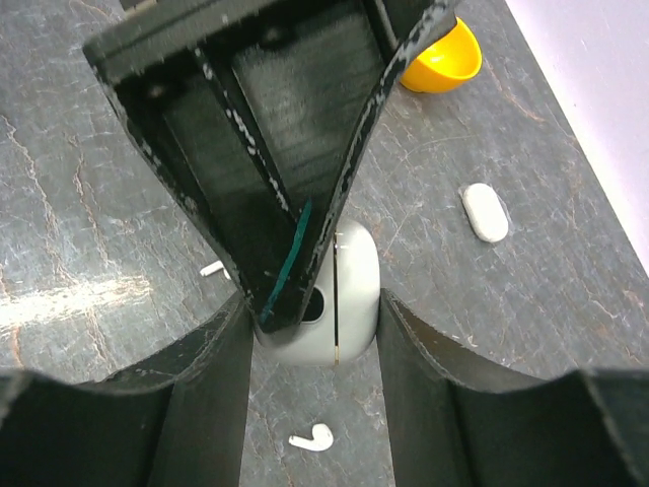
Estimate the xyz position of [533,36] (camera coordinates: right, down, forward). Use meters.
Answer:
(0.345, -0.340, 0.640)

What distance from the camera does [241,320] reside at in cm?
11.6

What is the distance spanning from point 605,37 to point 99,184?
677mm

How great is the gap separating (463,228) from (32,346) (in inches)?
15.40

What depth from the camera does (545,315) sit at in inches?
16.91

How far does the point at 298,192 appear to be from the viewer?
0.341ft

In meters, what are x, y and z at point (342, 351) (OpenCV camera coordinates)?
(0.007, 0.036, 0.132)

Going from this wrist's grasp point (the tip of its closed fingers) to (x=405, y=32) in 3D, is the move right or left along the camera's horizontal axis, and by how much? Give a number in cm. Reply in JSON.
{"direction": "right", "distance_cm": 1.9}

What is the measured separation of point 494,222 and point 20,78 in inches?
17.59

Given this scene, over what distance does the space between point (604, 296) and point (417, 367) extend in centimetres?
51.0

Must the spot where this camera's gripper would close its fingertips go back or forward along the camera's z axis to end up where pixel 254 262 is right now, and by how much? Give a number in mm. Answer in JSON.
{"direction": "back", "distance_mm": 37}

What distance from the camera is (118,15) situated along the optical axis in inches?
14.21

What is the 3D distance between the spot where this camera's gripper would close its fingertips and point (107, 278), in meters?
0.201

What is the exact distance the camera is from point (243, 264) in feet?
0.369

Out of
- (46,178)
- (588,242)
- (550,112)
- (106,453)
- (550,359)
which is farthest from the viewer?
(550,112)

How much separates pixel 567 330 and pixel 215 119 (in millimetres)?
466

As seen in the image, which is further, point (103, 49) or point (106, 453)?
point (103, 49)

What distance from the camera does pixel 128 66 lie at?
0.082 metres

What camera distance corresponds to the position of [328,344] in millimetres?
131

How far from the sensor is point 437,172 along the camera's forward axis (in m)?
0.443

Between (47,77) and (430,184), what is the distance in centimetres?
36.6

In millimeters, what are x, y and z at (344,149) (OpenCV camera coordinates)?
(5, -24, 99)

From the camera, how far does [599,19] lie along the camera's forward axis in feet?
1.848

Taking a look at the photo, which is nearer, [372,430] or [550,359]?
[372,430]

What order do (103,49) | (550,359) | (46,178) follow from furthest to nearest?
(550,359), (46,178), (103,49)

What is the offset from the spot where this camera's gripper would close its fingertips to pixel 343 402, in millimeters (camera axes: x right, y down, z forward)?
(18, 104, 164)

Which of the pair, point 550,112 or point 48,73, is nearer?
point 48,73
